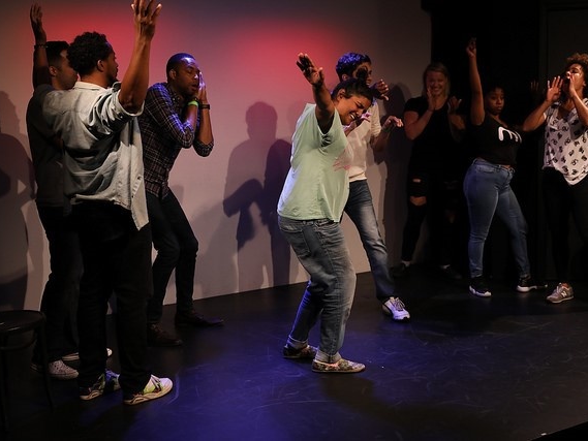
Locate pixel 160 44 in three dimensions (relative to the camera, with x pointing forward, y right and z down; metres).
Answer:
(4.53, -0.80, -1.05)

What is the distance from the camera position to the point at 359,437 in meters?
2.80

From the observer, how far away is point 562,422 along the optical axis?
2.93m

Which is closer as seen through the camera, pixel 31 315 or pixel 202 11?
pixel 31 315

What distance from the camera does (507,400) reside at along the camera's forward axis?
3.15m

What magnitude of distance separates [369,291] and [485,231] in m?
0.85

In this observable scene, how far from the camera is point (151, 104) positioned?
3.67 m

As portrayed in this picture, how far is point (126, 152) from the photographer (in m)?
2.91

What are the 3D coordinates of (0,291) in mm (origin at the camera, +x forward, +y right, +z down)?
(4134, -1597, 388)

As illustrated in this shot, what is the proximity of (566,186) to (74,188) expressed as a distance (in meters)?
3.01

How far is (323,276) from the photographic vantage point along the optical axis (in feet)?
11.0

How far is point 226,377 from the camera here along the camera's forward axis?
3455 mm

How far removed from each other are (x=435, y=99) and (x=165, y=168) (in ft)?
6.63

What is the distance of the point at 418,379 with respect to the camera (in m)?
3.41

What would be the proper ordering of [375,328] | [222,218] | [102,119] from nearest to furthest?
1. [102,119]
2. [375,328]
3. [222,218]

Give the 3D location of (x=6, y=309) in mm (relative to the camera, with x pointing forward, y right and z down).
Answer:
(4153, -1571, 486)

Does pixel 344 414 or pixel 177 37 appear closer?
pixel 344 414

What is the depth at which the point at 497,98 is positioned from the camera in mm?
4870

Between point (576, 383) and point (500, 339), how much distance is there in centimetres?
68

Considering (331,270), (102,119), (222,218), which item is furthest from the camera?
(222,218)

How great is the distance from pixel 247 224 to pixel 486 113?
171 cm

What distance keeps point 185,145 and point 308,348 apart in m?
1.15
